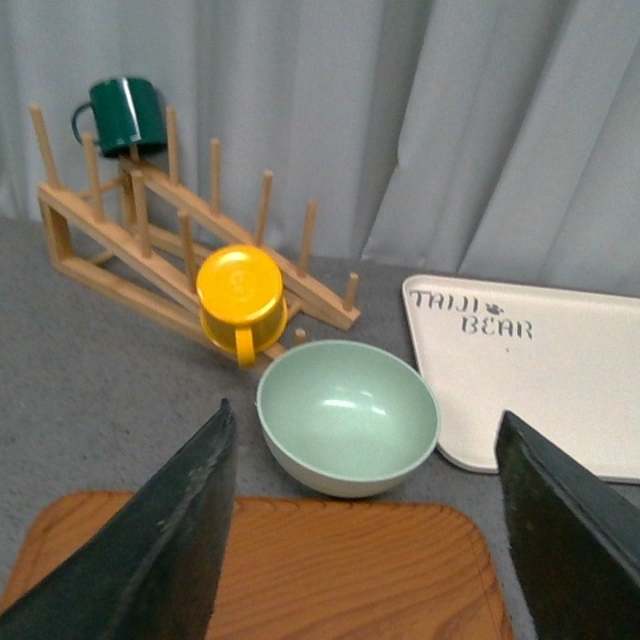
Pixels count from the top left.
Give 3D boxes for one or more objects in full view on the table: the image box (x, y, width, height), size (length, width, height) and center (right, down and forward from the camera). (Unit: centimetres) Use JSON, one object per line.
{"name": "light green bowl", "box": [257, 340, 183, 157], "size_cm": [13.5, 13.2, 5.7], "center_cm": [1.9, 8.5, 40.9]}

